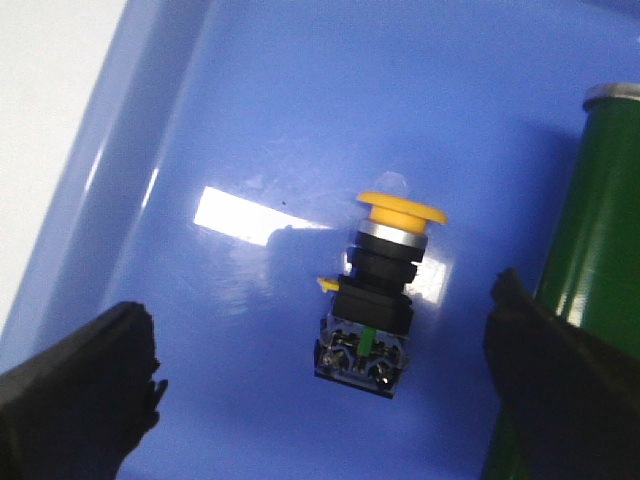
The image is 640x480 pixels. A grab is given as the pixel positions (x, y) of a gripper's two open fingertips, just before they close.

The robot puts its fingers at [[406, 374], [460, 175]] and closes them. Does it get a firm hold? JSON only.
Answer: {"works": false, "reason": "finger_hits_object"}

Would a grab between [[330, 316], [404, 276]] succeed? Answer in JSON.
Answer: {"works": false, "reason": "too_narrow"}

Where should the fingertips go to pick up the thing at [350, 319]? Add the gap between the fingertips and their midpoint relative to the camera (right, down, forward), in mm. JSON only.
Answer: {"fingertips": [[297, 269], [434, 306]], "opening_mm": 62, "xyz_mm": [20, 31, 216]}

